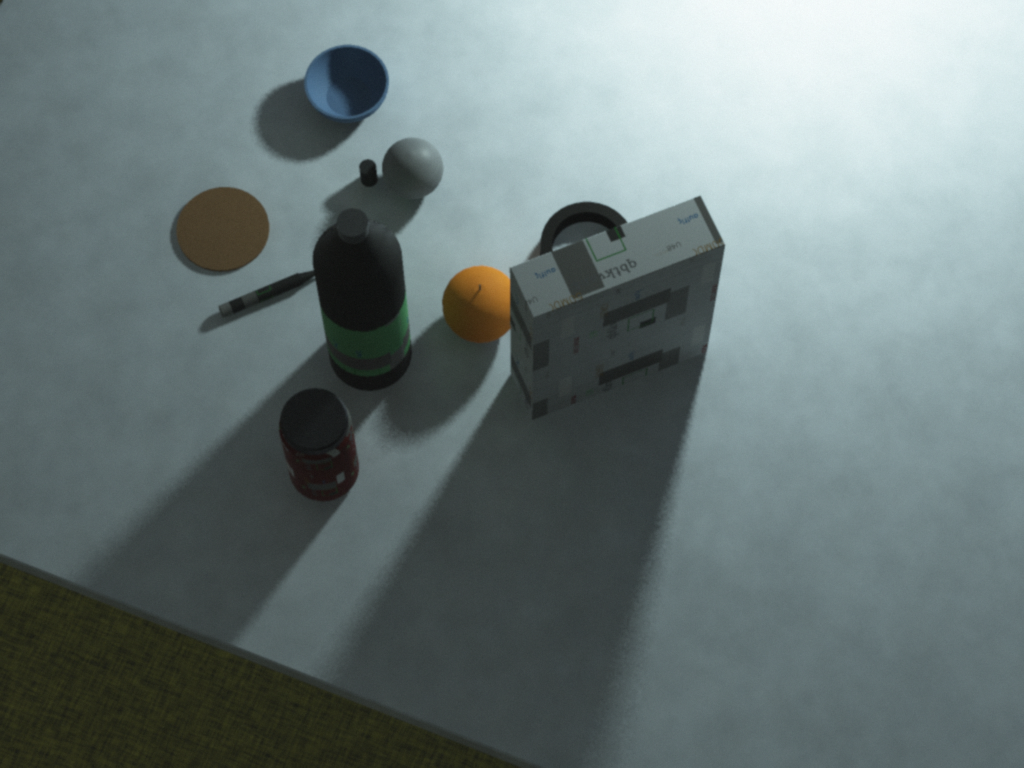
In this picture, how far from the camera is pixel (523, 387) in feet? 8.5 feet.
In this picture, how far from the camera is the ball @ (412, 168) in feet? 8.7 feet.
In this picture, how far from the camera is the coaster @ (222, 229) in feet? 8.9 feet.
